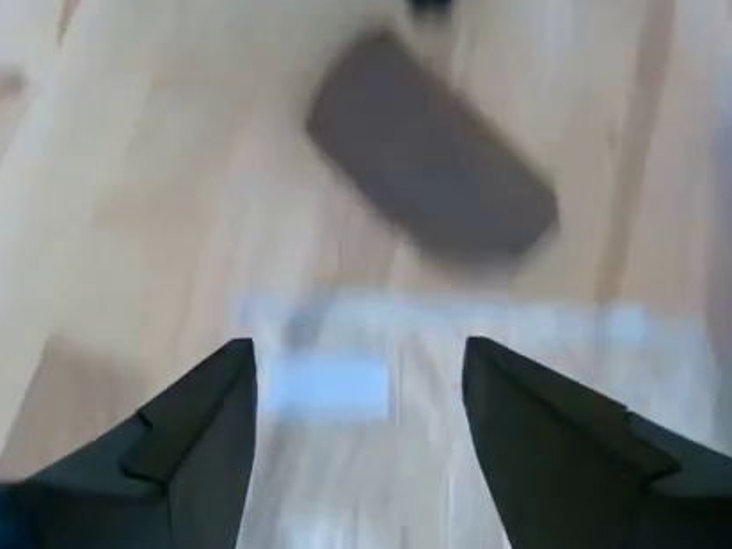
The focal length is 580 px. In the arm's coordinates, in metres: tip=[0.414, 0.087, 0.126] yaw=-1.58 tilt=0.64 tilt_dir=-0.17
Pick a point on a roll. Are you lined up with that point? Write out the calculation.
Roll: pixel (430, 169)
Where the gripper would land if lowered straight down: (293, 403)
Error right in the picture ≈ 0.062 m
Error up in the picture ≈ 0.105 m
Picture right, in the arm's axes = (cos(yaw), sin(yaw)) = (cos(-1.58), sin(-1.58)) = (-0.009, -1.000)
Picture up, in the arm's axes = (-sin(yaw), cos(yaw)) = (1.000, -0.009)
Move = error right × picture right + error up × picture up = 0.062 × (-0.009, -1.000) + 0.105 × (1.000, -0.009) = (0.104, -0.063) m
Goal = tip + move = (0.414, 0.087) + (0.104, -0.063) = (0.518, 0.024) m
Length of the move = √(0.104² + (-0.063)²) = 0.122 m
Lined up (within 0.02 m)? 0.122 ≥ 0.02, so no
